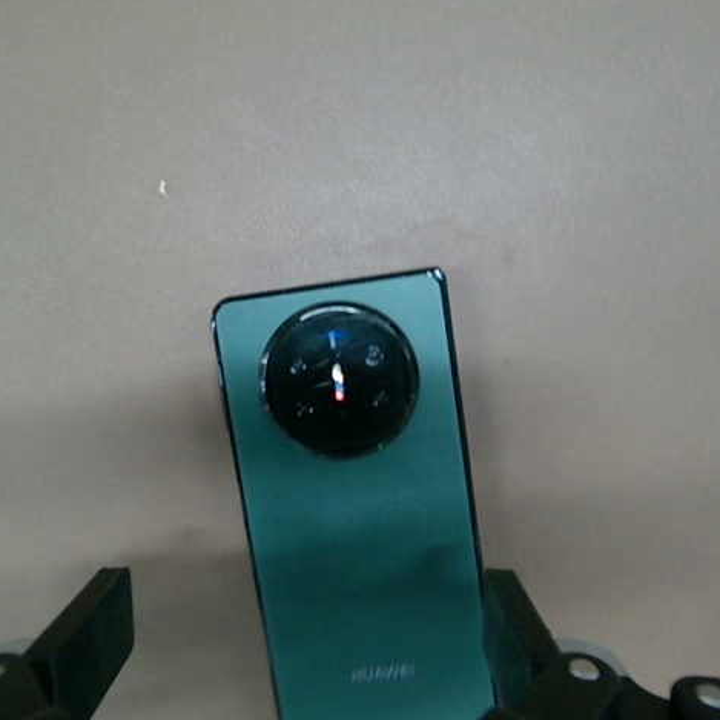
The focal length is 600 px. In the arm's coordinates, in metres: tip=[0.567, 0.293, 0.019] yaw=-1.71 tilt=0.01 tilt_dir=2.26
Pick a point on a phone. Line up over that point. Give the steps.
Phone: at (350, 490)
Going straight down, the gripper lands at: (312, 557)
Offset right in the picture ≈ 0.012 m
Offset up in the picture ≈ 0.021 m
Picture right, in the arm's axes = (cos(yaw), sin(yaw)) = (cos(-1.71), sin(-1.71)) = (-0.139, -0.990)
Picture up, in the arm's axes = (-sin(yaw), cos(yaw)) = (0.990, -0.139)
Move = offset right · picture right + offset up · picture up = 0.012 · (-0.139, -0.990) + 0.021 · (0.990, -0.139) = (0.019, -0.015) m
Goal = tip + move = (0.567, 0.293) + (0.019, -0.015) = (0.586, 0.278) m
Distance to move = √(0.019² + (-0.015)²) = 0.024 m
Lined up to begin with (within 0.02 m)? 0.024 ≥ 0.02, so no
